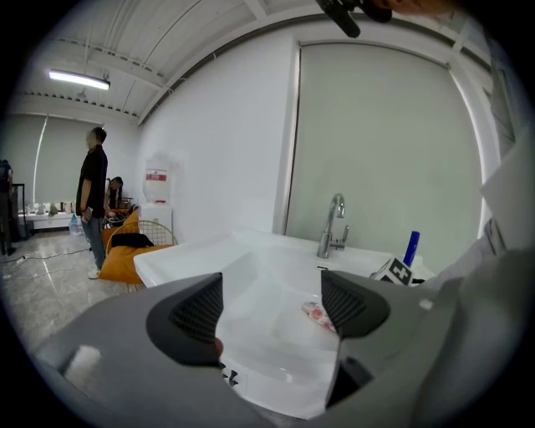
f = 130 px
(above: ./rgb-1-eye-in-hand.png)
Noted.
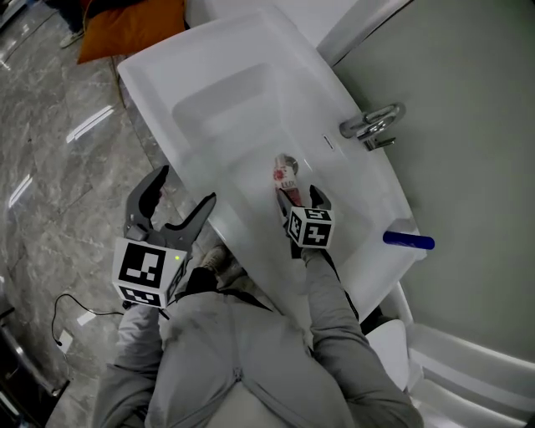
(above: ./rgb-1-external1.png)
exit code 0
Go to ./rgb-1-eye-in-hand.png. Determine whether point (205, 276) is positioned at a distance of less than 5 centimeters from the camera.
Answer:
no
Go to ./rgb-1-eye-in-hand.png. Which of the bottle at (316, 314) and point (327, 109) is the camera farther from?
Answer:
point (327, 109)
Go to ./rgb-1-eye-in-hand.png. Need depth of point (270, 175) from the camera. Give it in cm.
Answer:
61.4
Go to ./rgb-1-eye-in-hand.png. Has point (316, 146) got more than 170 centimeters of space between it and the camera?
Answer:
no
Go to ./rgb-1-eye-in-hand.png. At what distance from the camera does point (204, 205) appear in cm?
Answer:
82.0
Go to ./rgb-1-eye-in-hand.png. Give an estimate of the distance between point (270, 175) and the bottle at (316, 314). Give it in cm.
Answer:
59.8
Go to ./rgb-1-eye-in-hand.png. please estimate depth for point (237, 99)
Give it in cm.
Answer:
69.2
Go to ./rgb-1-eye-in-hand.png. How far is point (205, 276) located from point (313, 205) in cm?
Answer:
68.7
